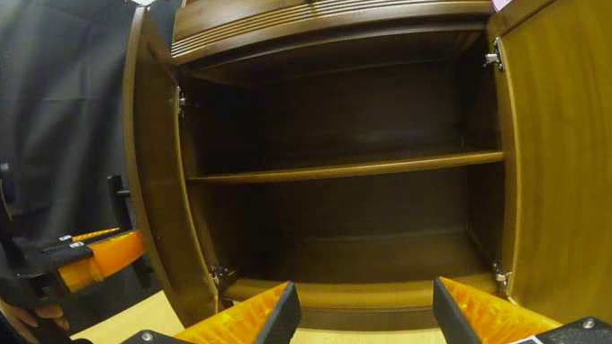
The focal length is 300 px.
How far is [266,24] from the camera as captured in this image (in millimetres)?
424

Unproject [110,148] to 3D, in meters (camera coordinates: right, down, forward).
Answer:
(-0.807, -0.087, 0.975)

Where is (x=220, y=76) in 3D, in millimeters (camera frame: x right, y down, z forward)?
(-209, -247, 623)

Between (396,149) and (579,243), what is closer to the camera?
(579,243)

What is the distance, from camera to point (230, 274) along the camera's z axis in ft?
2.076

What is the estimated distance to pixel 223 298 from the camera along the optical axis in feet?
1.849

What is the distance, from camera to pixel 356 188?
830mm

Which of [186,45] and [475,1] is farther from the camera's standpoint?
[186,45]

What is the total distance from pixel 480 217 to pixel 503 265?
0.220m

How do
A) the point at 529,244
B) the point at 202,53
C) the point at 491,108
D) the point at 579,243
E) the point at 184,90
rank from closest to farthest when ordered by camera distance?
1. the point at 579,243
2. the point at 529,244
3. the point at 491,108
4. the point at 202,53
5. the point at 184,90

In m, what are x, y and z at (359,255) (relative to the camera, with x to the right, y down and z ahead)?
(0.137, 0.256, 0.738)

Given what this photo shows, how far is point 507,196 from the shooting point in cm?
36.8

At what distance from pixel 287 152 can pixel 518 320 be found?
79.0 centimetres

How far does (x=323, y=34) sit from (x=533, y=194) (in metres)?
0.407

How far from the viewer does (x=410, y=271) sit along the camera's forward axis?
58.6 cm

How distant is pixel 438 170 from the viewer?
742 millimetres

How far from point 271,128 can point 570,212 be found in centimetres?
77.5

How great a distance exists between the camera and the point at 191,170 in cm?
54.7

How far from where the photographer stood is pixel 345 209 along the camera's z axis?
849mm

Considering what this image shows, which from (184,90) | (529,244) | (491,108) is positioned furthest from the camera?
(184,90)

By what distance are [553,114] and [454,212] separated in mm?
589

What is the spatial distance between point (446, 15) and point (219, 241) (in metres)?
0.664
